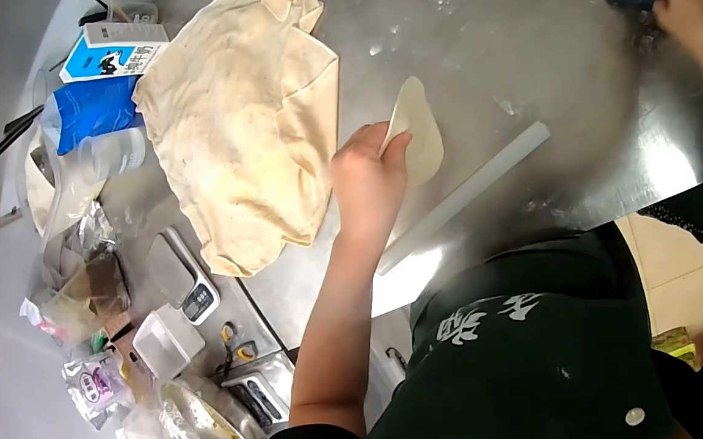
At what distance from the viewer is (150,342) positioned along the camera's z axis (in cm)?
89.7

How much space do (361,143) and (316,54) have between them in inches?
10.70

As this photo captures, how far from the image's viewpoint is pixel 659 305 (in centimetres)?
108.4

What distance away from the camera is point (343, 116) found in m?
0.551

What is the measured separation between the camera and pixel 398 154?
1.192ft

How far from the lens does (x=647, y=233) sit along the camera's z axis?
1.031 metres

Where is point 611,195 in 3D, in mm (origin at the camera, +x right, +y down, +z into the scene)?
(357, -46, 434)

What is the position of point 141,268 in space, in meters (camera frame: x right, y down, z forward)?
(-0.550, 0.099, 0.855)

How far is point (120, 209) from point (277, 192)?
52.9 centimetres

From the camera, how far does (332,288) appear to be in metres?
0.355

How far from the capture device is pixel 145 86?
673 mm

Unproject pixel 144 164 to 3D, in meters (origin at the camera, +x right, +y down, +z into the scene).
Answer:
(-0.467, -0.136, 0.742)

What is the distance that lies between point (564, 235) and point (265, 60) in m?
0.537

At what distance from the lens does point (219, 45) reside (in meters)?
0.554

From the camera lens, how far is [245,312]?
73.6cm
